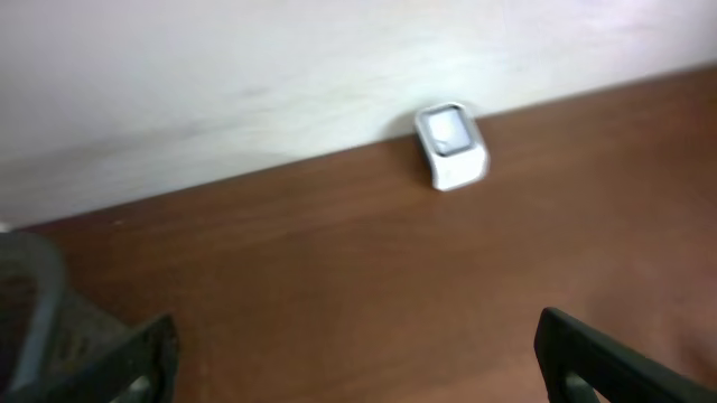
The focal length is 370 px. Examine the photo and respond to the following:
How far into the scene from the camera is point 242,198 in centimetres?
66.0

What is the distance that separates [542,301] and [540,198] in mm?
180

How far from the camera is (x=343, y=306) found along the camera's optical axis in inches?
21.35

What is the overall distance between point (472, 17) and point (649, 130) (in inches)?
16.77

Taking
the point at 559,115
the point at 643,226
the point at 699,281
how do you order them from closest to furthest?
the point at 699,281
the point at 643,226
the point at 559,115

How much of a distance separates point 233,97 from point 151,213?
279mm

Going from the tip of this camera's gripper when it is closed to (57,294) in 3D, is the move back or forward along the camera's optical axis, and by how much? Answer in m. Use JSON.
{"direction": "forward", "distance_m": 0.181}

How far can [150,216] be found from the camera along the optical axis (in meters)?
0.654

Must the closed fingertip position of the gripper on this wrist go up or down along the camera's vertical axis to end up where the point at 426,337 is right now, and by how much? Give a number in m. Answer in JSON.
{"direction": "down", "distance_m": 0.156}

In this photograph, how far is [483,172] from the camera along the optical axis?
65.0cm

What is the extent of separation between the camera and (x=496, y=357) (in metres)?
0.489

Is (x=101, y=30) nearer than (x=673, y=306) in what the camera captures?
Yes

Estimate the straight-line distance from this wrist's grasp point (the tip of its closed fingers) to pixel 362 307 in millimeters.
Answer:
461

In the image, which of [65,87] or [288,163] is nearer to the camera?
[65,87]

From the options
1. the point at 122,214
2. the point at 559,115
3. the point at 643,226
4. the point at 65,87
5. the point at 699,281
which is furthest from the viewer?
the point at 559,115

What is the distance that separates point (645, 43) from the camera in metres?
0.659

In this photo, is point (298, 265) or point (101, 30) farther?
point (298, 265)

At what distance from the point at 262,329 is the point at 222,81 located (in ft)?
1.207

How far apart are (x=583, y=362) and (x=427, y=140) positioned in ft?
1.801

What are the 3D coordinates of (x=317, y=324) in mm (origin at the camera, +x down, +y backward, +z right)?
(178, -532, -62)

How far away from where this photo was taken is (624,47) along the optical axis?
25.89 inches

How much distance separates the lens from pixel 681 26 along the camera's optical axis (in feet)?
2.127

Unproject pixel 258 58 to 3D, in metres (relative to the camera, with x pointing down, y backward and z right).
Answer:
(-0.202, -0.510, -0.143)

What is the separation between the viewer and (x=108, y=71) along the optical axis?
0.474m

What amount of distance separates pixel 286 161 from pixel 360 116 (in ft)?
0.547

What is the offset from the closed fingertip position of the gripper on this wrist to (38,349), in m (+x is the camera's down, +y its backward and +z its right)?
(0.070, -0.157, -0.224)

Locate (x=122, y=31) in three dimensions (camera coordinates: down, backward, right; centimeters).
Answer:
(-20.9, -44.1, -29.1)
